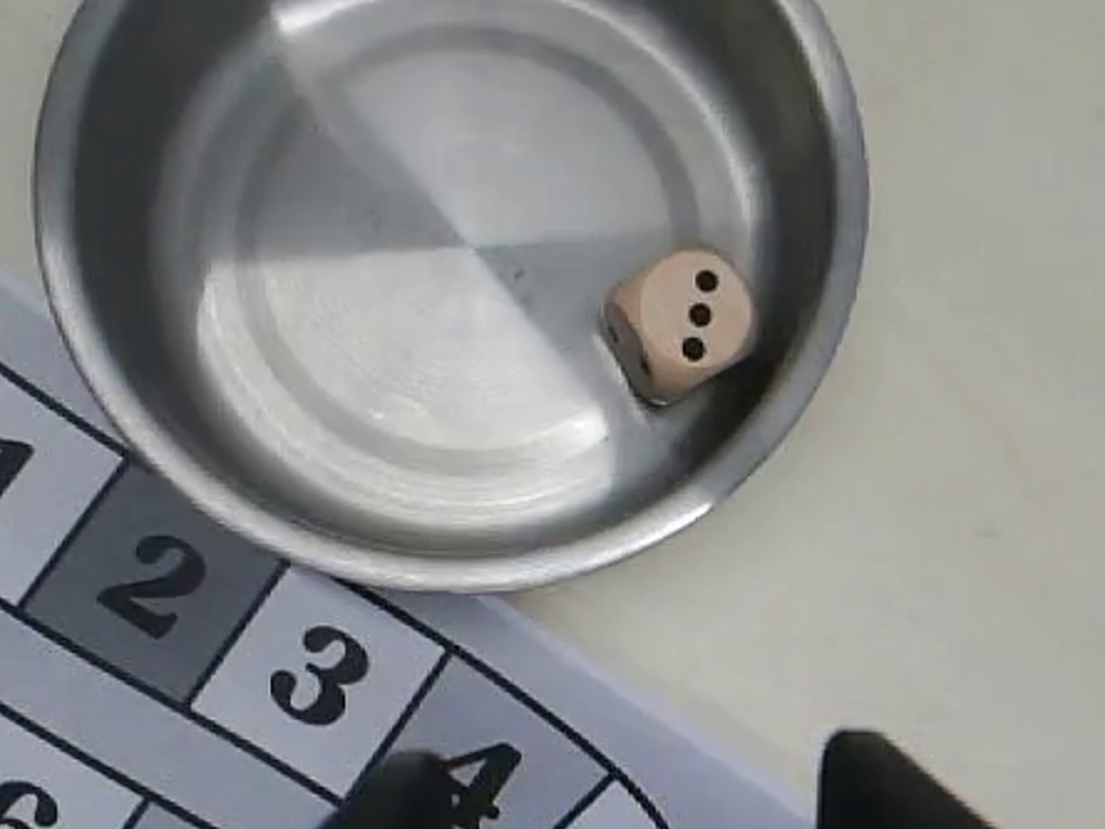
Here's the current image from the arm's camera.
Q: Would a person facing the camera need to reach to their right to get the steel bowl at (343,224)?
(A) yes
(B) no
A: A
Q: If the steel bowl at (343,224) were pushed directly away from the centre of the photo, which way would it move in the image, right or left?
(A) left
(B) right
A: A
